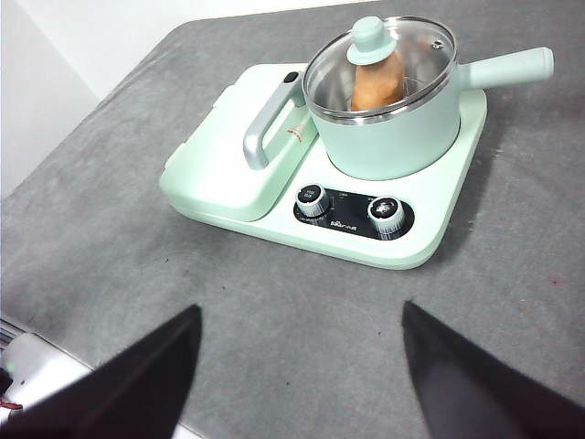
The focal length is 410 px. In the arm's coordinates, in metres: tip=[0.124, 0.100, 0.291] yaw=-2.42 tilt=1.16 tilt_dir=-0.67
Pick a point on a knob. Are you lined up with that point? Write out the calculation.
Knob: at (312, 197)
Going straight down, the gripper lands: below the picture
Gap right in the picture ≈ -0.062 m
Gap up in the picture ≈ 0.252 m
Picture right, in the arm's axes = (cos(yaw), sin(yaw)) = (cos(-2.42), sin(-2.42)) = (-0.751, -0.661)
Picture up, in the arm's axes = (-sin(yaw), cos(yaw)) = (0.661, -0.751)
Move = gap right * picture right + gap up * picture up = -0.062 * (-0.751, -0.661) + 0.252 * (0.661, -0.751) = (0.213, -0.148) m
New position = tip + move = (0.124, 0.100) + (0.213, -0.148) = (0.337, -0.048) m
Distance to move = sqrt(0.213^2 + (-0.148)^2) = 0.259 m
Lined up (within 0.02 m)? 0.259 >= 0.02, so no
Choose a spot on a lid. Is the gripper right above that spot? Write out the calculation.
Lid: at (425, 43)
Going straight down, the gripper lands: below the picture
Gap right in the picture ≈ 0.086 m
Gap up in the picture ≈ 0.346 m
Picture right, in the arm's axes = (cos(yaw), sin(yaw)) = (cos(-2.42), sin(-2.42)) = (-0.751, -0.661)
Picture up, in the arm's axes = (-sin(yaw), cos(yaw)) = (0.661, -0.751)
Move = gap right * picture right + gap up * picture up = 0.086 * (-0.751, -0.661) + 0.346 * (0.661, -0.751) = (0.164, -0.317) m
New position = tip + move = (0.124, 0.100) + (0.164, -0.317) = (0.288, -0.217) m
Distance to move = sqrt(0.164^2 + (-0.317)^2) = 0.357 m
Lined up (within 0.02 m)? 0.357 >= 0.02, so no
